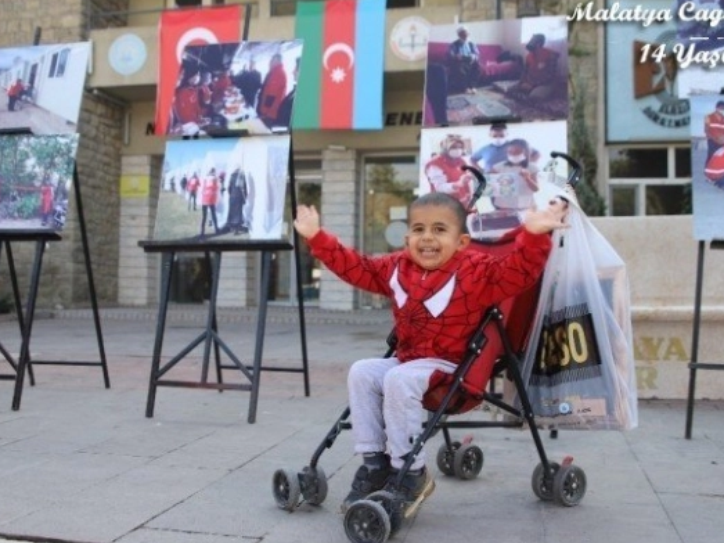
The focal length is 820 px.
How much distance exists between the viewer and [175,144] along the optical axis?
5.64 meters

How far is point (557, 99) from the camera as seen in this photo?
5.76m

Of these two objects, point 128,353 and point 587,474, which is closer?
point 587,474

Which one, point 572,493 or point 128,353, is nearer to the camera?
point 572,493

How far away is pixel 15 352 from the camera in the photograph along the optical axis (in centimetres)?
961

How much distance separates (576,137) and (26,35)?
11497mm

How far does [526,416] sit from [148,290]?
16.2 metres

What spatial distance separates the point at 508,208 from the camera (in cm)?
549

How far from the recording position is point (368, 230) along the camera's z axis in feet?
57.3

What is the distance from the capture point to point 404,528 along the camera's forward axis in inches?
116

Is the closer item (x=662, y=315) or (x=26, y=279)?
(x=662, y=315)

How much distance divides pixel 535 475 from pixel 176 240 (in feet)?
9.67

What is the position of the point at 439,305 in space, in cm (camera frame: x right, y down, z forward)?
(29, 13, 308)

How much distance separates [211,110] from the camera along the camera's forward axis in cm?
562

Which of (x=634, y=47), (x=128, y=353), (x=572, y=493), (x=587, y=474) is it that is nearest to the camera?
(x=572, y=493)

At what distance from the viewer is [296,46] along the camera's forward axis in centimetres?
567

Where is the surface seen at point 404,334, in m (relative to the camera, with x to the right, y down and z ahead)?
(0.17, 0.25, 3.20)

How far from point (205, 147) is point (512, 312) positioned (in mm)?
2985

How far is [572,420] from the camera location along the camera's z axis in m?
3.29

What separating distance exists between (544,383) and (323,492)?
39.5 inches

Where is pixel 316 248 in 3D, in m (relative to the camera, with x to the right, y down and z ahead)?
(-0.18, -0.09, 3.21)

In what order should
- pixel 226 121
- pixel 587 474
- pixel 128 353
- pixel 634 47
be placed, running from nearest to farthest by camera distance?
pixel 587 474, pixel 226 121, pixel 128 353, pixel 634 47

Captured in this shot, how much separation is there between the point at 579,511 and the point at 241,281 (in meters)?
15.0
